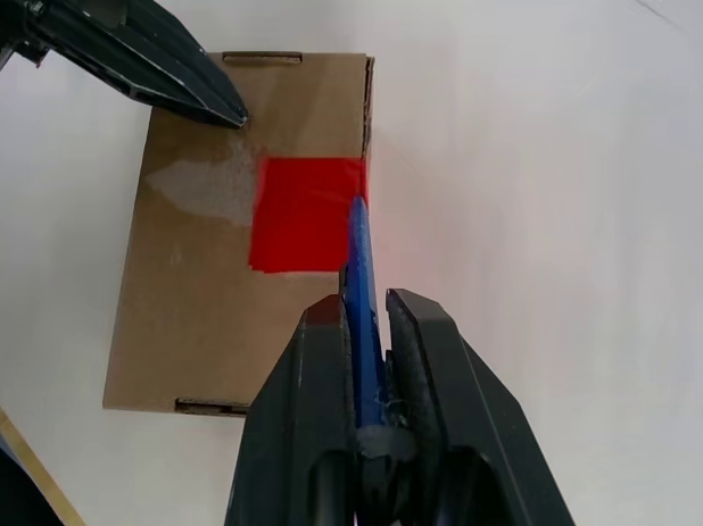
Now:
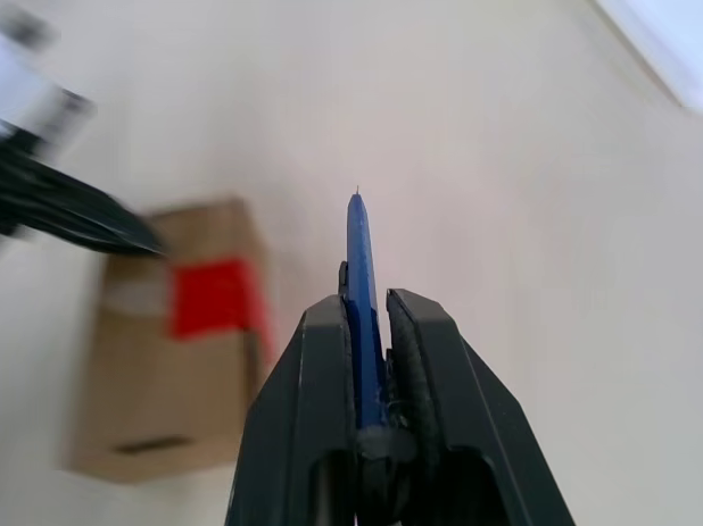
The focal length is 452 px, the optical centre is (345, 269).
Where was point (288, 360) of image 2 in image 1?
on the gripper
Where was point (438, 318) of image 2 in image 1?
on the gripper
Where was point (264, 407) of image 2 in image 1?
on the gripper
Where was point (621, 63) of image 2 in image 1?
out of view
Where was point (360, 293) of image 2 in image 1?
on the gripper
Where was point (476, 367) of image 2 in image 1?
on the gripper
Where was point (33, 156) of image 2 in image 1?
out of view
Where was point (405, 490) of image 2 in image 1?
on the gripper
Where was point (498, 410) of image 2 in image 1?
on the gripper
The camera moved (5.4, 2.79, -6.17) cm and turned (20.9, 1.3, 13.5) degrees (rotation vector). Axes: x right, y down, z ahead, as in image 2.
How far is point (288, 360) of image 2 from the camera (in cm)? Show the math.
Same point in image 1: it moves with the camera, so can't triangulate
Estimated depth ≈ 6.9 cm
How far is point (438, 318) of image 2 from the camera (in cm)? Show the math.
Same point in image 1: it moves with the camera, so can't triangulate
Estimated depth ≈ 7.6 cm
